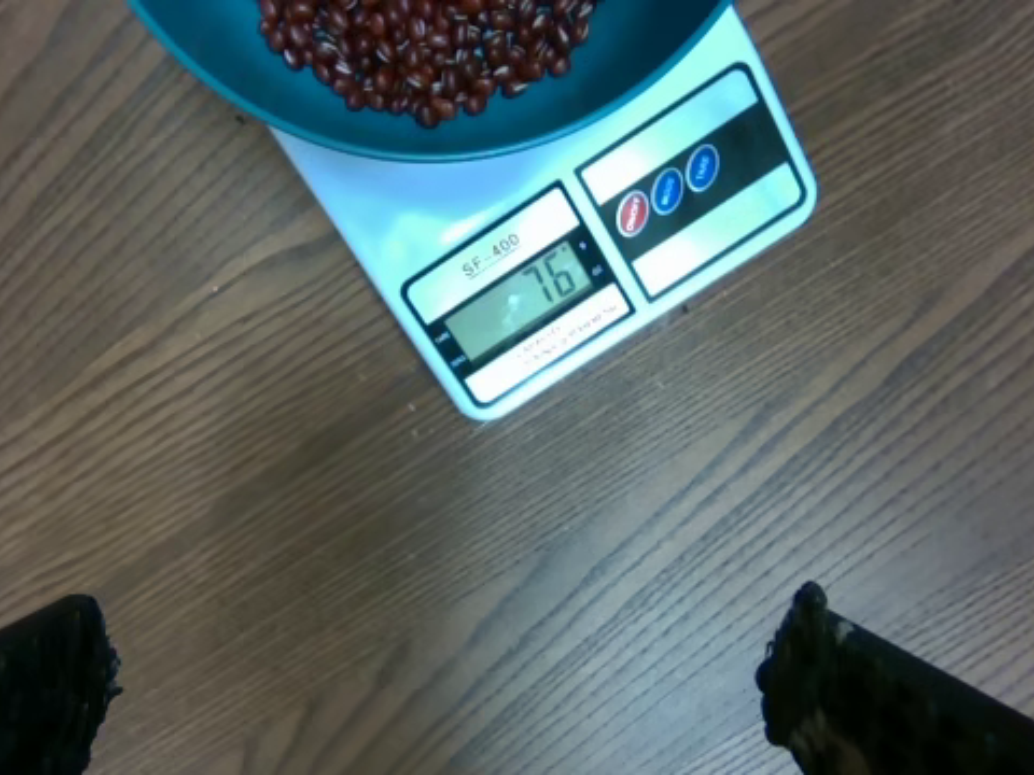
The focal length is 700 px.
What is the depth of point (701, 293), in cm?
27.2
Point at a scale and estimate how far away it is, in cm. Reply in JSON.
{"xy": [533, 248], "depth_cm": 24.8}
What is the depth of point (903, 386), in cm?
27.9
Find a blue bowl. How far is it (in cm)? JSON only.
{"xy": [649, 31], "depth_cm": 18.8}
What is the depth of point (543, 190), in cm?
24.3
